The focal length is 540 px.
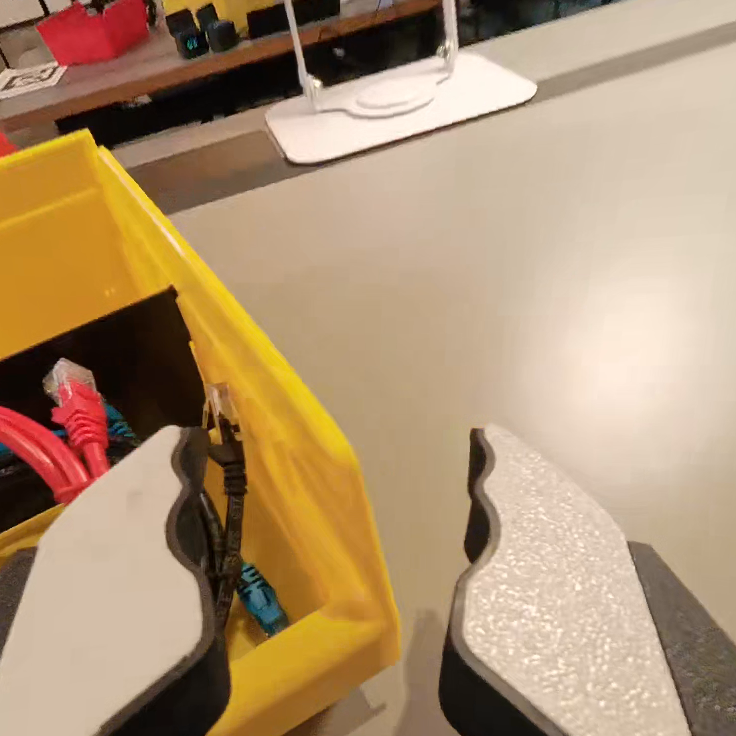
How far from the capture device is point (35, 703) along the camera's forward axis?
5.6cm

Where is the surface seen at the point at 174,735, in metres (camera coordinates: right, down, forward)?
(-0.025, 0.047, 0.060)

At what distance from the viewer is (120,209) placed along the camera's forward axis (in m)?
0.28

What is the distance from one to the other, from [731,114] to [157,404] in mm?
457

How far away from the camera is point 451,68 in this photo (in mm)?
586

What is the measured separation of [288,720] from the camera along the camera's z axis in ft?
0.42

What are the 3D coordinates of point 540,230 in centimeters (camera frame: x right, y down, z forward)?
(10.6, -7.9, 36.7)

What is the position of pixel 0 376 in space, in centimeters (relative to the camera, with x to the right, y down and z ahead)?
(-13.3, 0.5, 19.0)

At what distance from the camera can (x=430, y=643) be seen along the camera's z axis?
0.568 feet

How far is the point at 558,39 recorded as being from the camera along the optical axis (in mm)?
636

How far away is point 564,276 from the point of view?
0.33m

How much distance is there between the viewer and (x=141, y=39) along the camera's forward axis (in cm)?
185.9

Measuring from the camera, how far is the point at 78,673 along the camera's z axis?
0.196ft
